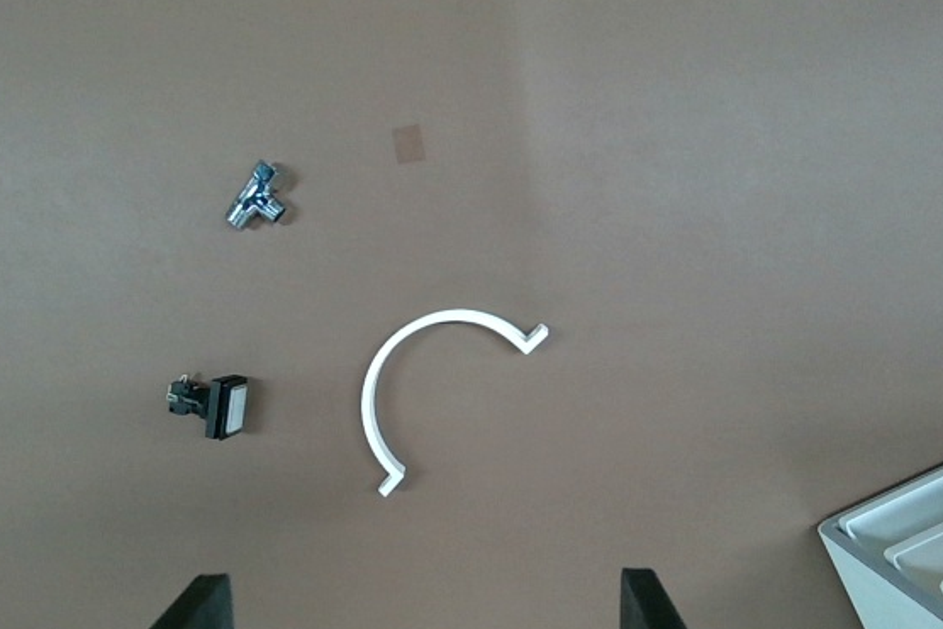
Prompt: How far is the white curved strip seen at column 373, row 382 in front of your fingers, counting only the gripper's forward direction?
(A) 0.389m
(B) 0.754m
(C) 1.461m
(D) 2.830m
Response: (A) 0.389m

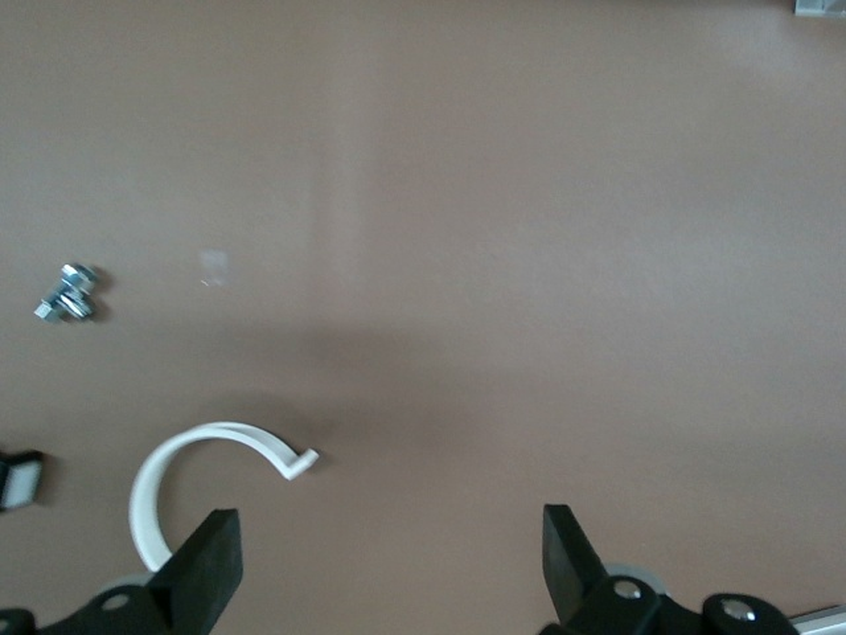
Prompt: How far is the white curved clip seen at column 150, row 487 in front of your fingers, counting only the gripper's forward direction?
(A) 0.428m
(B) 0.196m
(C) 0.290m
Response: (C) 0.290m

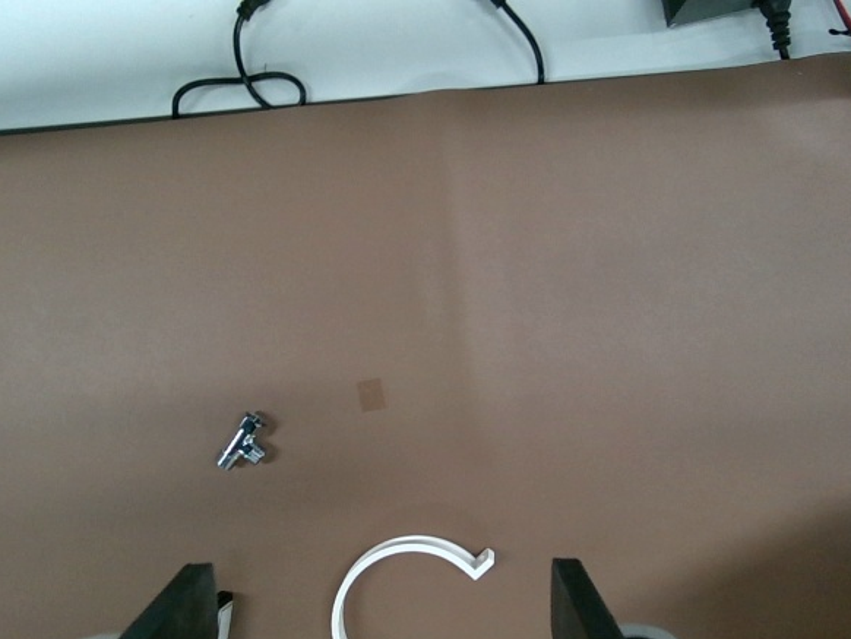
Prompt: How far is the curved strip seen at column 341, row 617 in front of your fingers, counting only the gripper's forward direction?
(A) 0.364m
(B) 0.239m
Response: (A) 0.364m

